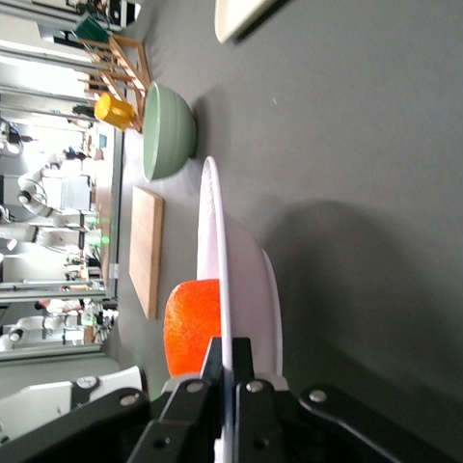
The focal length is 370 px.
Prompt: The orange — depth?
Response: I'd say 20.9 cm.

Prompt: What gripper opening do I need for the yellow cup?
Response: That'd be about 6.1 cm.

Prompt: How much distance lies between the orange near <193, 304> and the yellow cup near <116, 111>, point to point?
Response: Somewhere around 81.4 cm.

